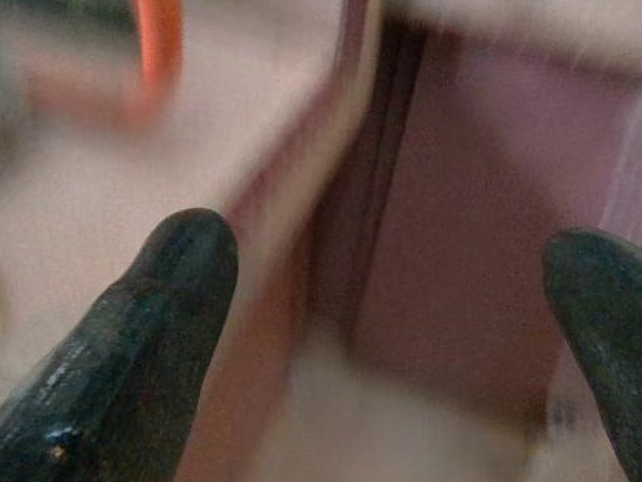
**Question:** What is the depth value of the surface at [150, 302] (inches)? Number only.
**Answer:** 2.9

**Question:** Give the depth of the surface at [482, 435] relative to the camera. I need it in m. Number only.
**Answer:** 0.874

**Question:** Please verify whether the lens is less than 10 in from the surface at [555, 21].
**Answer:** no

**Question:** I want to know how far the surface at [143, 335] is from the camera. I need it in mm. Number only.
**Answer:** 67

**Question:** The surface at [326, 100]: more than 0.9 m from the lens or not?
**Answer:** no

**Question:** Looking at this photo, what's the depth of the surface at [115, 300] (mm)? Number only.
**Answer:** 73

